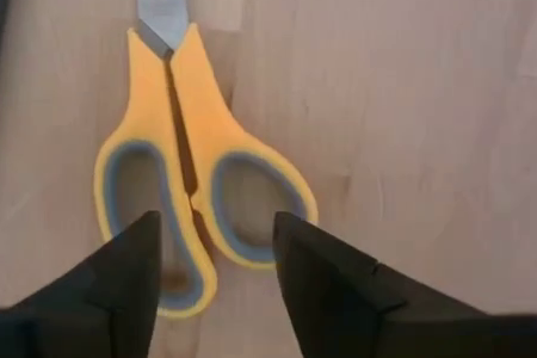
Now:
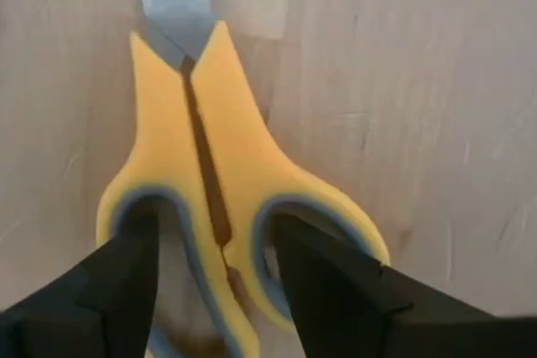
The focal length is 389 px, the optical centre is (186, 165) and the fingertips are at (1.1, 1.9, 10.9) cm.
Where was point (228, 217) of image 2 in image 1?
[195, 172]
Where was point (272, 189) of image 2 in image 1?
[228, 149]
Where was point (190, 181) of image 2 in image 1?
[166, 142]
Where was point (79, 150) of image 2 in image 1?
[89, 124]
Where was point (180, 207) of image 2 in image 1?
[158, 160]
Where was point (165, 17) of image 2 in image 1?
[153, 19]
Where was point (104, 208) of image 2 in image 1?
[101, 159]
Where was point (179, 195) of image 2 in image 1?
[157, 150]
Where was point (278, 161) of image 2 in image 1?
[231, 127]
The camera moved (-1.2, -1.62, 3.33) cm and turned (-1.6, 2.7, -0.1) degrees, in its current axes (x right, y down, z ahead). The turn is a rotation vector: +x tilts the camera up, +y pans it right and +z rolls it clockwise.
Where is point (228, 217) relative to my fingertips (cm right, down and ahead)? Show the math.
Same point in image 1: (195, 172)
Lens distortion: small
Without the rotation = (195, 172) rotated by (1.6, -2.7, 0.1) degrees = (177, 161)
Parallax in y = 161 - 217 = -56 px
Pixels from centre = 161 - 165 = -4 px
Depth = (focal length × move down - pixels from centre × move ahead) / parallax = (389 × (-1.62) - (-4) × 3.33) / (-56) = (-630.18 - (-13.32)) / (-56) = -616.86 / (-56) = 11.0 cm
Right of the camera = (x - centre x) × depth / focal length = (228 - 186) × 11.0 / 389 = 1.2 cm
Down from the camera = (y - centre y) × depth / focal length = (217 - 165) × 11.0 / 389 = 1.5 cm
From the fingertips = (right, down, depth) - fingertips = (1.2, 1.5, 11.0) - (1.1, 1.9, 10.9) = (0.1, -0.4, 0.1) cm
Between the fingers? yes
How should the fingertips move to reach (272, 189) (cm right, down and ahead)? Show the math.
Same point in image 1: (228, 149)
Lens distortion: small
Without the rotation = (228, 149) rotated by (1.6, -2.7, 0.1) degrees = (210, 138)
Parallax in x = 210 - 272 = -62 px
Pixels from centre = 210 - 186 = 24 px
Depth = (focal length × move right - pixels from centre × move ahead) / parallax = (389 × (-1.2) - 24 × 3.33) / (-62) = (-466.8 - 79.92) / (-62) = -546.72 / (-62) = 8.8 cm
Right of the camera = (x - centre x) × depth / focal length = (272 - 186) × 8.8 / 389 = 1.9 cm
Down from the camera = (y - centre y) × depth / focal length = (189 - 165) × 8.8 / 389 = 0.5 cm
From the fingertips = (right, down, depth) - fingertips = (1.9, 0.5, 8.8) - (1.1, 1.9, 10.9) = (0.8, -1.4, -2.1) cm
Between the fingers? no
